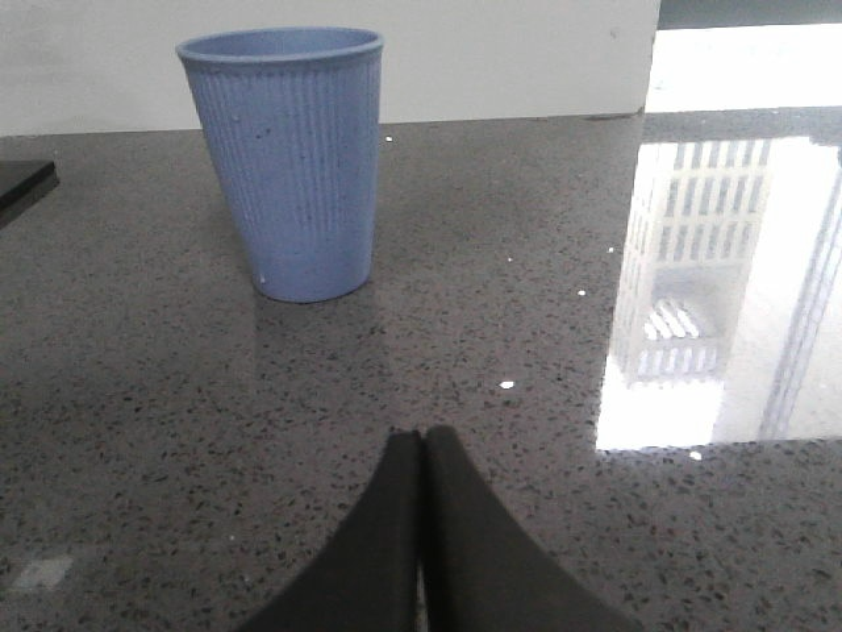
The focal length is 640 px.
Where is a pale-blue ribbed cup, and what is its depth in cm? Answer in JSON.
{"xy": [287, 98], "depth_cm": 23.6}
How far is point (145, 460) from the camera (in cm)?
20.6
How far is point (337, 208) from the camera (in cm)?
26.8
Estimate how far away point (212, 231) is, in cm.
36.6
